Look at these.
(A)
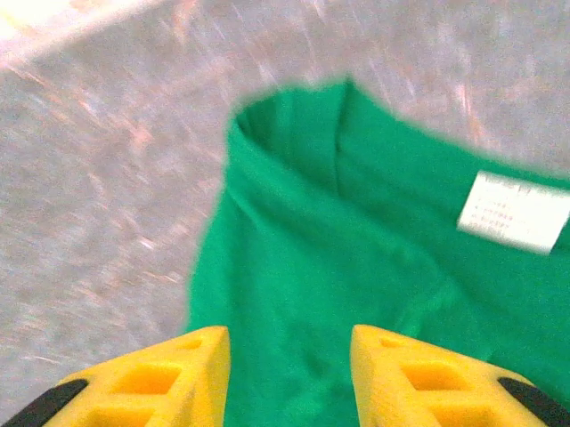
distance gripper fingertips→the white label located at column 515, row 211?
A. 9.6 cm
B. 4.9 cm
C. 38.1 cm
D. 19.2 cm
A

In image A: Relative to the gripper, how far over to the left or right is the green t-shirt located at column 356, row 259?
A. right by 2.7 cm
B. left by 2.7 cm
A

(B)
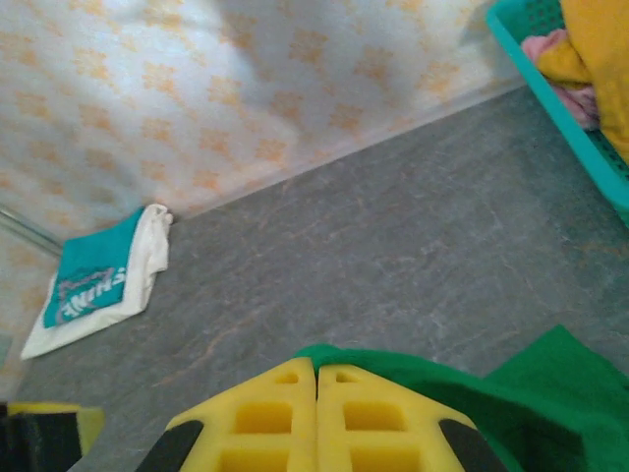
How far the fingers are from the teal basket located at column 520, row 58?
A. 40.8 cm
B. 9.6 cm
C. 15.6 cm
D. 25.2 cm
A

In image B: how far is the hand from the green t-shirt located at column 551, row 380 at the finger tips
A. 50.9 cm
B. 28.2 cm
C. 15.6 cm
B

